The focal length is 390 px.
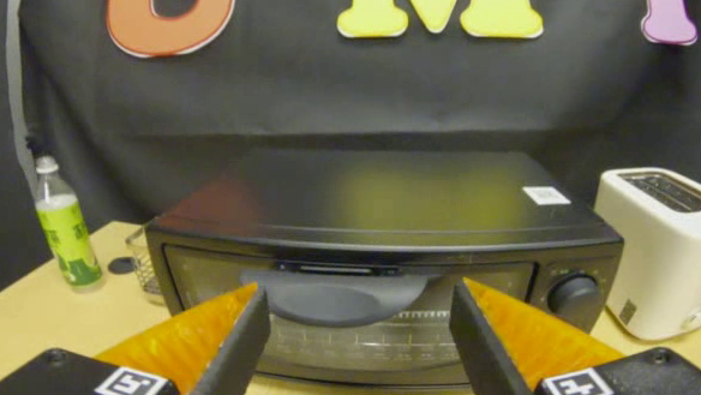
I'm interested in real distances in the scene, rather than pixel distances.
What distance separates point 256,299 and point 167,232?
0.443 ft

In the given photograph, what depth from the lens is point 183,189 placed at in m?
0.635

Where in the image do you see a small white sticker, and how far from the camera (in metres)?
(545, 193), 0.284 metres

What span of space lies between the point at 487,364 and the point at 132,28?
2.424 ft

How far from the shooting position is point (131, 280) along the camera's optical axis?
47.5 centimetres

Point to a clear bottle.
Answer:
[66,228]

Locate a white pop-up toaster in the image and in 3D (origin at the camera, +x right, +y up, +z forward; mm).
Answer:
[672,253], at (289, -72, 265)

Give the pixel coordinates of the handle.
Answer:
(335, 295)

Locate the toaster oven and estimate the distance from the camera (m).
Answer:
[383,259], 0.225 m

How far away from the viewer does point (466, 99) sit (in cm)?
57.1

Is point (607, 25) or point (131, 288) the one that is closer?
point (131, 288)

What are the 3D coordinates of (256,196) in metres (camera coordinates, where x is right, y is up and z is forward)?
(-0.073, 0.000, 0.300)

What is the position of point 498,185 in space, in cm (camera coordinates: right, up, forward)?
(12.3, 0.9, 31.2)

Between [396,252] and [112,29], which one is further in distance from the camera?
[112,29]

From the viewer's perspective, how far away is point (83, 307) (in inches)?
15.55

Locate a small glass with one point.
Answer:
[139,264]

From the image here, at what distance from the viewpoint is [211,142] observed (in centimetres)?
60.5

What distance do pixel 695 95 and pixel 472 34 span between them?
1.679ft

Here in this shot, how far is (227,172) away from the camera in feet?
1.177

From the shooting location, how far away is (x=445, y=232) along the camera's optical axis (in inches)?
9.36

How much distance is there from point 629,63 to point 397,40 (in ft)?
1.391

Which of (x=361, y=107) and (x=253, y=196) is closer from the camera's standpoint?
(x=253, y=196)

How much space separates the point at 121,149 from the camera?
24.38 inches
